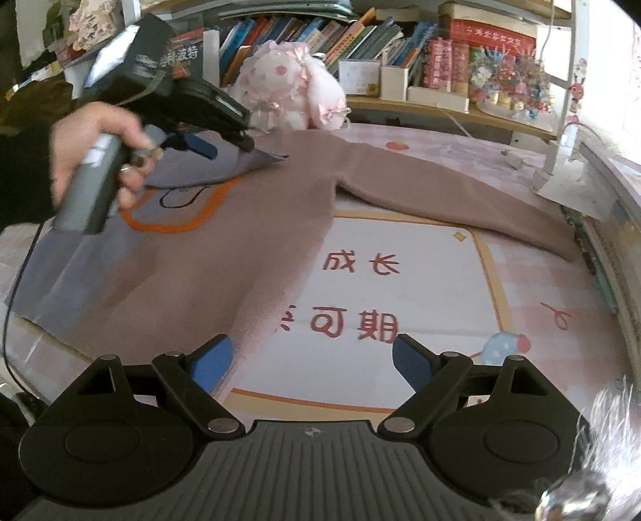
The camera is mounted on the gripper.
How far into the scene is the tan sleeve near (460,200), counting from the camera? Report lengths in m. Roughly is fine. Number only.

0.30

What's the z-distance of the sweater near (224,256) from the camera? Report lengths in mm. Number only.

252

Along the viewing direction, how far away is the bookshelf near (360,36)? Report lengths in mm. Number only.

471

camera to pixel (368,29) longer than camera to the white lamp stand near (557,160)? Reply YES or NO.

YES

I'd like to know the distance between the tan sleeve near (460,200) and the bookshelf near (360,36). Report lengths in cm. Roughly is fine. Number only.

44

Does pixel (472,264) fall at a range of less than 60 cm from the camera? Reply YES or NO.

YES

